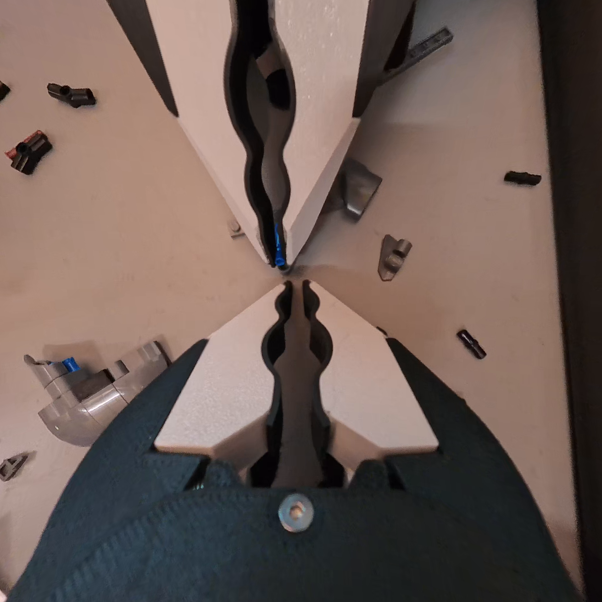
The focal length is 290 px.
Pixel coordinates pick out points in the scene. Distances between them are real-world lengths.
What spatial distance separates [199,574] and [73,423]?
0.450 ft

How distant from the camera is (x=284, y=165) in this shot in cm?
10.5

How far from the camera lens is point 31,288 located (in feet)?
0.530

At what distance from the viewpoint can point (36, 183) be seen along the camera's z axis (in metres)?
0.170

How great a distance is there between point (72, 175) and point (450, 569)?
232 millimetres

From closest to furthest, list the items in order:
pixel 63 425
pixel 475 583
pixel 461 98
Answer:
1. pixel 475 583
2. pixel 63 425
3. pixel 461 98

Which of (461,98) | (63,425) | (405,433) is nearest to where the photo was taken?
(405,433)

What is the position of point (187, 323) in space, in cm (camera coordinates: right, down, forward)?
(-6.3, 1.3, 15.6)

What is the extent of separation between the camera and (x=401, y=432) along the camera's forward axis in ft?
0.213

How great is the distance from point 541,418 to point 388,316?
0.298 feet

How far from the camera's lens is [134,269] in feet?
0.529

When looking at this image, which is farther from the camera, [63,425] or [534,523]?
[63,425]

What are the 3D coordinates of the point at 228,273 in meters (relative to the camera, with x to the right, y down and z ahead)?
(-0.040, -0.015, 0.159)

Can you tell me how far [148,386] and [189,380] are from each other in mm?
11

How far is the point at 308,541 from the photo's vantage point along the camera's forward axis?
4.4cm

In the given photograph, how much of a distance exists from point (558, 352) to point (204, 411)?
0.570ft

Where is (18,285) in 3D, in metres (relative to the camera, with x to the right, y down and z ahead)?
(-0.161, -0.008, 0.162)

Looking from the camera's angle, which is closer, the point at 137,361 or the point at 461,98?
the point at 137,361

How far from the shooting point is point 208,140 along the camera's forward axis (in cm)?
10.3

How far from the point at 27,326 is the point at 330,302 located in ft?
0.565

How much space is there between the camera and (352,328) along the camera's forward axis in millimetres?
99

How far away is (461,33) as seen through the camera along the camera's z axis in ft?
0.564

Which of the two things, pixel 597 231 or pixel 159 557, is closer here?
pixel 159 557
